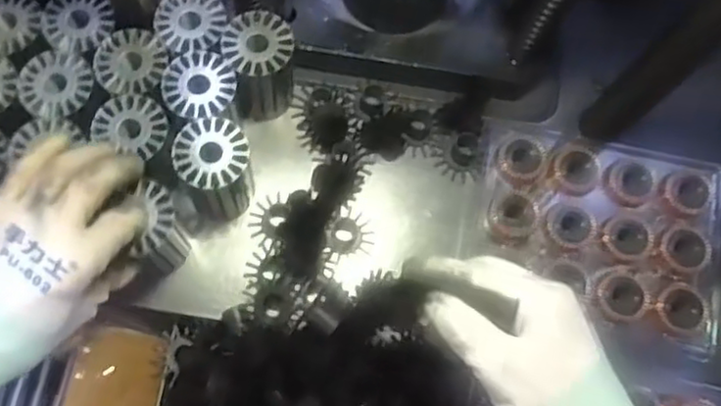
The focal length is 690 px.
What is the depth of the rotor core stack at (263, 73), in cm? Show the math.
Edge pixels: (245, 11), (275, 118)
Real size ≈ 8.8 cm
Size in the image = √((275 − 245)² + (118 − 11)²) = 111 px
Depth = focal length × real size ÷ size in the image = 690 × 8.8 ÷ 111 = 54.7 cm
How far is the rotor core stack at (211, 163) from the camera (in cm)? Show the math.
Edge pixels: (214, 116), (214, 223)
Real size ≈ 8.1 cm
Size in the image = 223 − 116 = 107 px
Depth = focal length × real size ÷ size in the image = 690 × 8.1 ÷ 107 = 52.2 cm
